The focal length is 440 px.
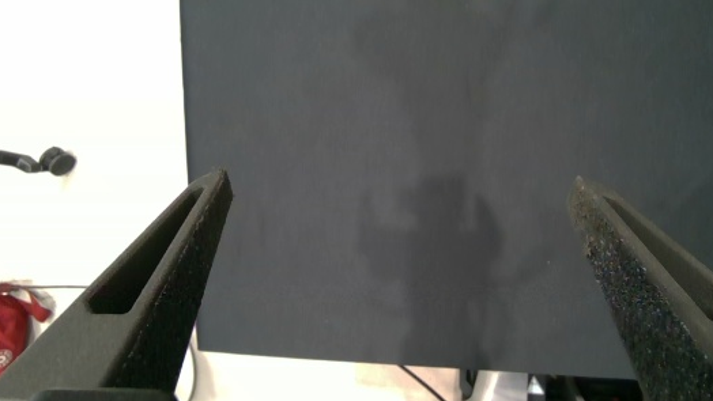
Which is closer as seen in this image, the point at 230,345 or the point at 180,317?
the point at 180,317

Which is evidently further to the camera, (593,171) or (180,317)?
(593,171)

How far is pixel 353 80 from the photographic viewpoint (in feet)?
1.382

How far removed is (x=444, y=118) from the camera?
1.341 feet

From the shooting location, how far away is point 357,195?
0.429m

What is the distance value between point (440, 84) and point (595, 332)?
0.268m

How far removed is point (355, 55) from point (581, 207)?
1.107 ft

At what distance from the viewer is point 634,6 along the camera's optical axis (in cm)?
37.3

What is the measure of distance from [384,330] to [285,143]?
209mm

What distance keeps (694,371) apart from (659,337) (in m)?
0.010

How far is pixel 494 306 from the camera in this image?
413mm

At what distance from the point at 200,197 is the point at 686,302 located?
0.345 ft

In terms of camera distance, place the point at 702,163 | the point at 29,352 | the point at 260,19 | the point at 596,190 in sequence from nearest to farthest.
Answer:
the point at 29,352 → the point at 596,190 → the point at 702,163 → the point at 260,19

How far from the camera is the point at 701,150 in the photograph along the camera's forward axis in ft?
1.219

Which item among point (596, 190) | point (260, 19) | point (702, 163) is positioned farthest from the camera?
point (260, 19)

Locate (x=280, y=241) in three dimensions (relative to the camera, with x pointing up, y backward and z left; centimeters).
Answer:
(-4.1, -44.6, 7.6)

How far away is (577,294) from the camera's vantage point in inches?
15.67

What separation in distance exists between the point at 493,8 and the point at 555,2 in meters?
0.054

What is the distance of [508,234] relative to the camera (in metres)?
0.406

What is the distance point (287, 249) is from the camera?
44.6 cm

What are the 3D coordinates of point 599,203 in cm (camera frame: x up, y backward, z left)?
(-0.1, -11.0, -6.1)

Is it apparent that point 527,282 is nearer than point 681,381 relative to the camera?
No

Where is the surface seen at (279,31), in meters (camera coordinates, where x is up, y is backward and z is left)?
(0.165, -0.431, 0.075)
